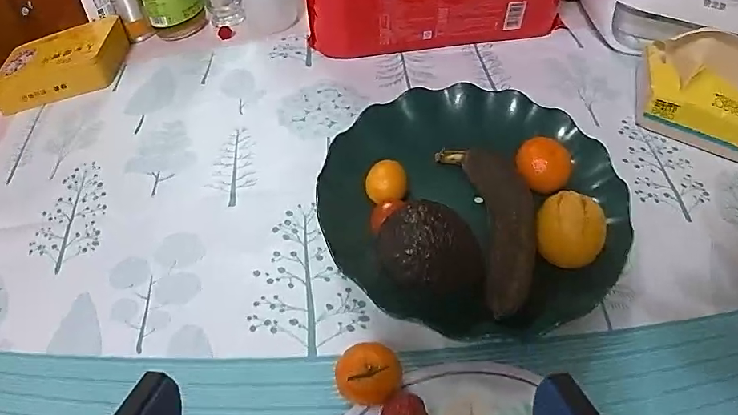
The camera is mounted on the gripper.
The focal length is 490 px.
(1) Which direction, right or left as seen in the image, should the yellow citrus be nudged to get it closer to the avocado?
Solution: left
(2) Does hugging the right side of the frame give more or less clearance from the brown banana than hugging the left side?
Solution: less
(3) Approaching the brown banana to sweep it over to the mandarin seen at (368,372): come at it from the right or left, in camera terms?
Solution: right
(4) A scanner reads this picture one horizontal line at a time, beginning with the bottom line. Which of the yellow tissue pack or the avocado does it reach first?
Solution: the avocado
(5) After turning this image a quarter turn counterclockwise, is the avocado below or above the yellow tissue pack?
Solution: below
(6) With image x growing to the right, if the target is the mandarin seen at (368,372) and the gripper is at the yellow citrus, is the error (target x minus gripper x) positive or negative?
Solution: negative
